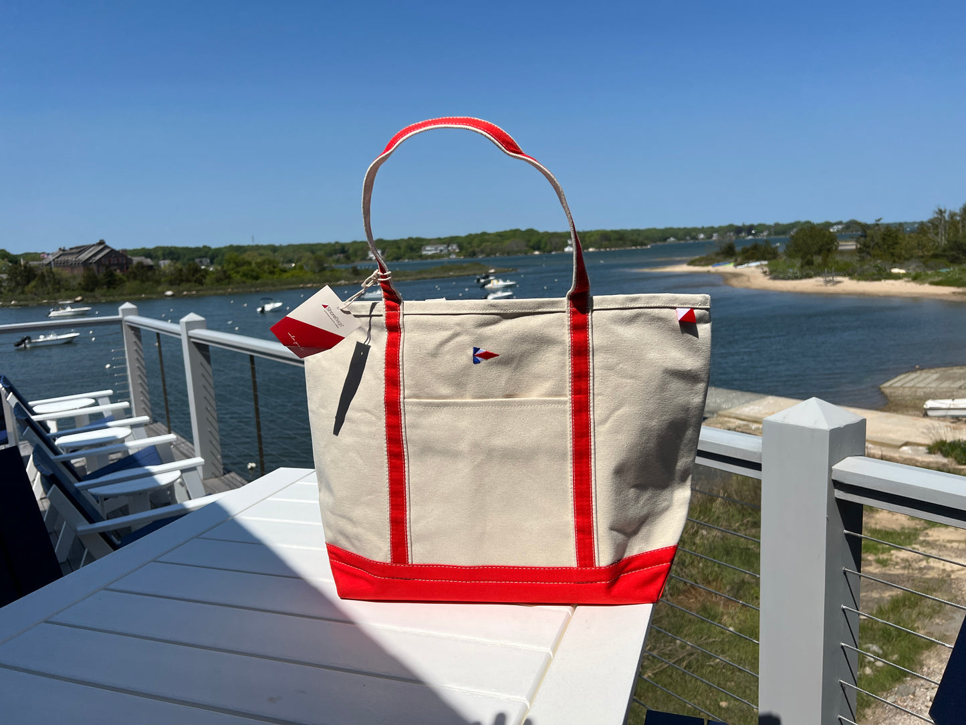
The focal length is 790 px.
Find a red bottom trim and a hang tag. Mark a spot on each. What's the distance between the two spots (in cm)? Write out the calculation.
Red bottom trim: at (503, 582), depth ≈ 88.0 cm
Hang tag: at (315, 325), depth ≈ 85.8 cm
Gap in the image plane ≈ 35.0 cm
Depth gap = 88.0 − 85.8 = 2.2 cm
Straight-line distance = √(gap in the image plane² + depth gap²) = √(35.0² + 2.2²) = 35.1 cm
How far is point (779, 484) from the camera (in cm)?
95.7
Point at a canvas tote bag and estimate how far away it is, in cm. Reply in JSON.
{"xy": [506, 435], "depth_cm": 84.4}
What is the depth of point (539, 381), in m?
0.838
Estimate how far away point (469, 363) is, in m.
0.842
